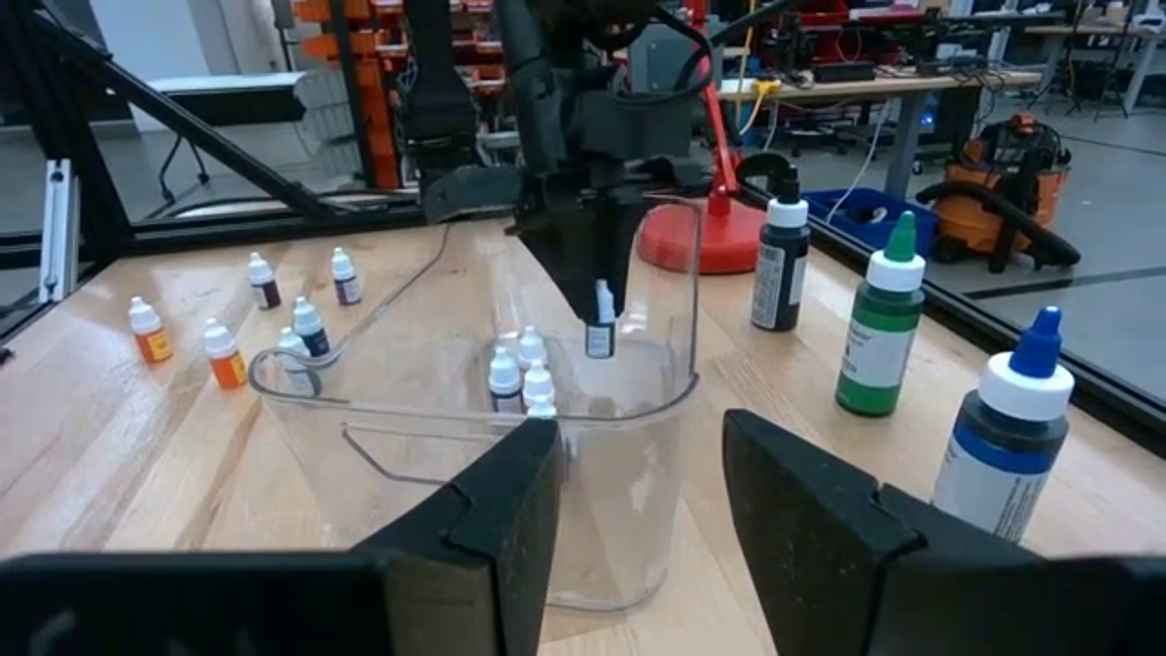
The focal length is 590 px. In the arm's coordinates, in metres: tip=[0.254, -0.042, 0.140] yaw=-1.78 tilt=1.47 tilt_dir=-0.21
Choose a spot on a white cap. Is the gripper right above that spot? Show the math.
White cap: at (1026, 398)
Going straight down, the gripper lands: below the picture
Offset right in the picture ≈ 0.149 m
Offset up in the picture ≈ 0.091 m
Picture right, in the arm's axes = (cos(yaw), sin(yaw)) = (cos(-1.78), sin(-1.78)) = (-0.208, -0.978)
Picture up, in the arm's axes = (-sin(yaw), cos(yaw)) = (0.978, -0.208)
Move = offset right × picture right + offset up × picture up = 0.149 × (-0.208, -0.978) + 0.091 × (0.978, -0.208) = (0.058, -0.165) m
Goal = tip + move = (0.254, -0.042) + (0.058, -0.165) = (0.312, -0.207) m
Distance to move = √(0.058² + (-0.165)²) = 0.175 m
Lined up (within 0.02 m)? 0.175 ≥ 0.02, so no
